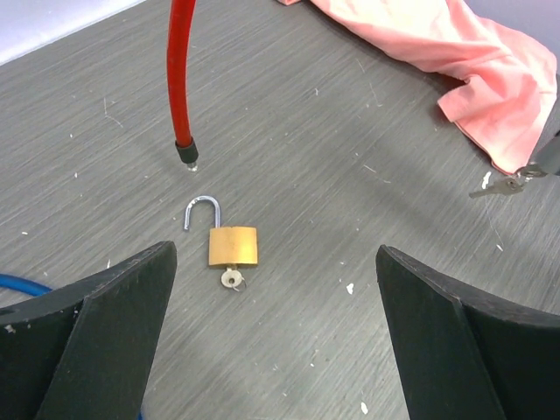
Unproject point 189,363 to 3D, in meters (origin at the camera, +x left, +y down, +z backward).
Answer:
(0.080, 0.134, -0.302)

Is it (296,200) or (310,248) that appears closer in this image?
(310,248)

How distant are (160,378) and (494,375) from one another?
0.956 feet

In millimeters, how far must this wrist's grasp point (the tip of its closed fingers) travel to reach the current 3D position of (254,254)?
192

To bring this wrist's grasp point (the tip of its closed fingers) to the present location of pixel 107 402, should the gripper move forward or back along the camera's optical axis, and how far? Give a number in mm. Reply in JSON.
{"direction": "back", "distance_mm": 58}

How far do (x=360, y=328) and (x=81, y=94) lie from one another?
1.416ft

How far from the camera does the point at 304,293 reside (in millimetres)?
340

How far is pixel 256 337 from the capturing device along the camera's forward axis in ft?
1.04

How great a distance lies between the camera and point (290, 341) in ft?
1.04

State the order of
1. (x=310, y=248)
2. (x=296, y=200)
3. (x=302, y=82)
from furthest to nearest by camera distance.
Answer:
1. (x=302, y=82)
2. (x=296, y=200)
3. (x=310, y=248)

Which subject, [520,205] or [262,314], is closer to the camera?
[262,314]

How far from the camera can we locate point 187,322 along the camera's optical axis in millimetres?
318

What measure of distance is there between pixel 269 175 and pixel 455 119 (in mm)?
262

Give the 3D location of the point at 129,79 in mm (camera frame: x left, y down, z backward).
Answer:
(200, -175, -450)

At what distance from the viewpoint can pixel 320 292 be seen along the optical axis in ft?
1.12

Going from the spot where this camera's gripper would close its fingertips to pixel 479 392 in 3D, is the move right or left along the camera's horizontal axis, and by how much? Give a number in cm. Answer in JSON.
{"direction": "right", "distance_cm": 4.6}

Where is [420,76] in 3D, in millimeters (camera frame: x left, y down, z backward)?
(-208, -200, -506)

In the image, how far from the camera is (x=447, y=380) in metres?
0.09

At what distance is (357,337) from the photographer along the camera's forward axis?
1.068 feet

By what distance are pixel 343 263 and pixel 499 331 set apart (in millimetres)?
294

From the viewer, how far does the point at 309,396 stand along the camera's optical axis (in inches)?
11.74

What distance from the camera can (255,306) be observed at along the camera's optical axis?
0.33 metres

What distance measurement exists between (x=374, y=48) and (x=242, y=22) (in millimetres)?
208

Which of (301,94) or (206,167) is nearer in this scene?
(206,167)

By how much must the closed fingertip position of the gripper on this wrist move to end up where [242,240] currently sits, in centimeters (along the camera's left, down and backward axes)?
(3.5, 1.1, -19.2)

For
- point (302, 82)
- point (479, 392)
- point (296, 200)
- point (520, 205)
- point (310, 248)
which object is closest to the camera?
point (479, 392)

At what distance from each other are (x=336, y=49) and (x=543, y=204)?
350 mm
